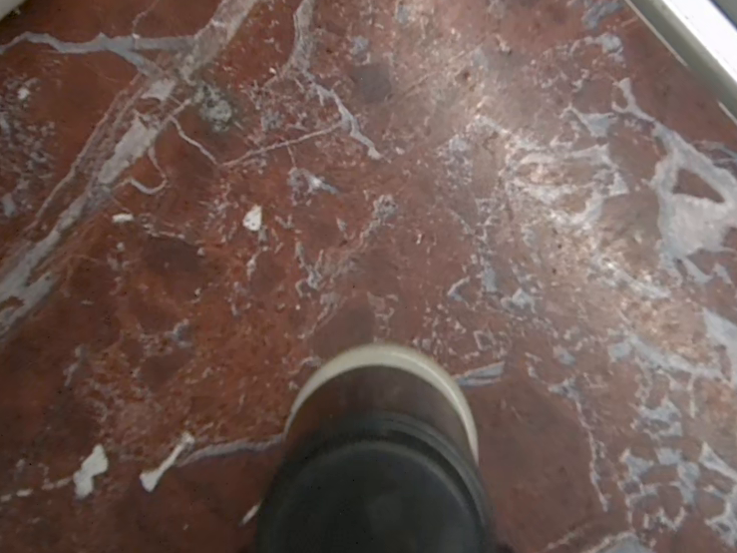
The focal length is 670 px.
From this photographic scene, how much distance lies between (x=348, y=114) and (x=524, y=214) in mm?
43

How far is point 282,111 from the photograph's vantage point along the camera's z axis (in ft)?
0.474

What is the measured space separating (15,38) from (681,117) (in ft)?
0.489

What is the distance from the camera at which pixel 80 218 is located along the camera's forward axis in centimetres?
14.3

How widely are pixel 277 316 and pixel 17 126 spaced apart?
70mm

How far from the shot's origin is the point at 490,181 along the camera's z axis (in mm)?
142

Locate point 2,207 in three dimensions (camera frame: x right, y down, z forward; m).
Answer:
(-0.077, -0.015, 0.143)

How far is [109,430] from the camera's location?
137mm

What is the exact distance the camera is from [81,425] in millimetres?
138

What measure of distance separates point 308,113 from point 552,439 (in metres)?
0.080

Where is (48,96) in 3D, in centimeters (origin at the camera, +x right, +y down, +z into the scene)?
(-7.0, -3.8, 14.6)

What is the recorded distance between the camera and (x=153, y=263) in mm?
141

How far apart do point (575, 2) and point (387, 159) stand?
0.182 ft

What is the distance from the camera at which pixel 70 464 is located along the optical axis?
0.449 feet

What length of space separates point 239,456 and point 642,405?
8.0cm

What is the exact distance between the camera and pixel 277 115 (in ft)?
0.474

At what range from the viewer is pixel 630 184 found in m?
0.141

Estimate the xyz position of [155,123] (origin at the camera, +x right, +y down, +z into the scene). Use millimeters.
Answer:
(-46, -32, 145)
